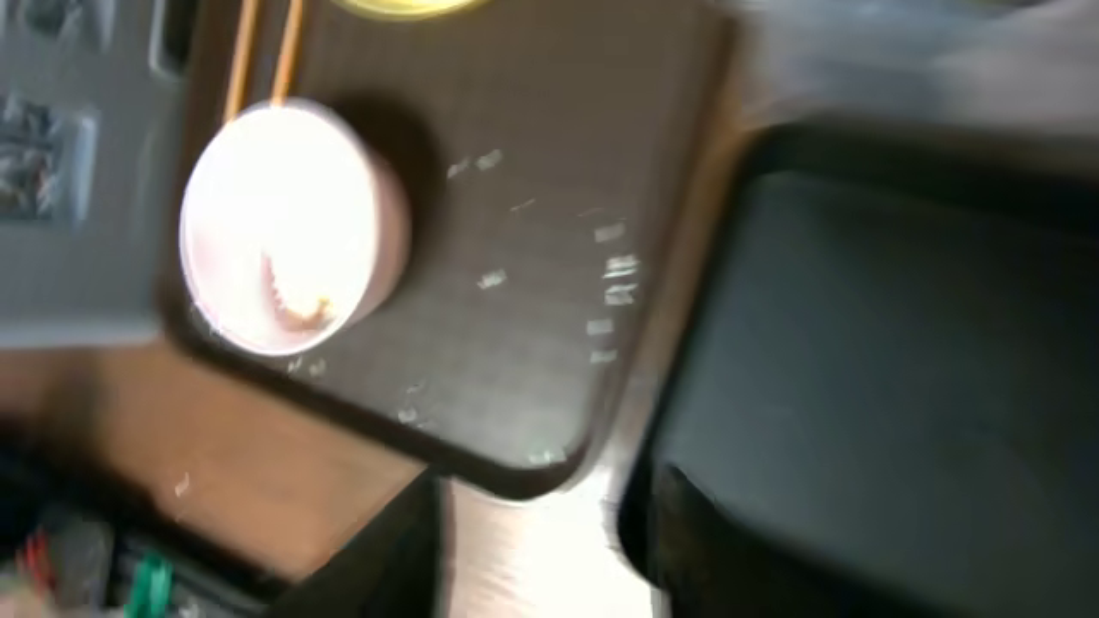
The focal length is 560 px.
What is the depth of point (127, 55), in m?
0.305
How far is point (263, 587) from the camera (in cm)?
34.4
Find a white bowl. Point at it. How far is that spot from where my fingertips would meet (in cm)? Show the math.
Where the fingertips would meet: pixel (543, 511), depth ≈ 9.5 cm
White bowl: pixel (296, 205), depth ≈ 30.2 cm
Ahead = object depth − fingertip depth = 30.2 − 9.5 = 20.7 cm
Right of the fingertips ≈ -13.5 cm
Down from the fingertips ≈ -9.0 cm
Total distance = √(ahead² + right² + down²) = √(20.7² + (-13.5)² + (-9.0)²) = 26.3 cm
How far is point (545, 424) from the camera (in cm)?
27.5
